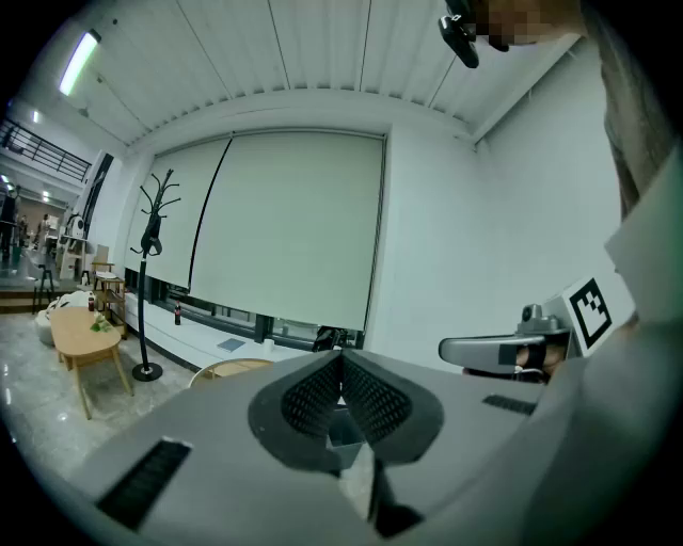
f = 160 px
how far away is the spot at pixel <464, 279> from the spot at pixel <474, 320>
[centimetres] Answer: about 36.2 cm
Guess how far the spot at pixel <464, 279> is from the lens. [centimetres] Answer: about 111.8 cm
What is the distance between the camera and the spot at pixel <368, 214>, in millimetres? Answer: about 1351 mm
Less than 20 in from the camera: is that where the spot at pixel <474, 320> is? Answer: no
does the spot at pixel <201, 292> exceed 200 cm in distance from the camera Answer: no
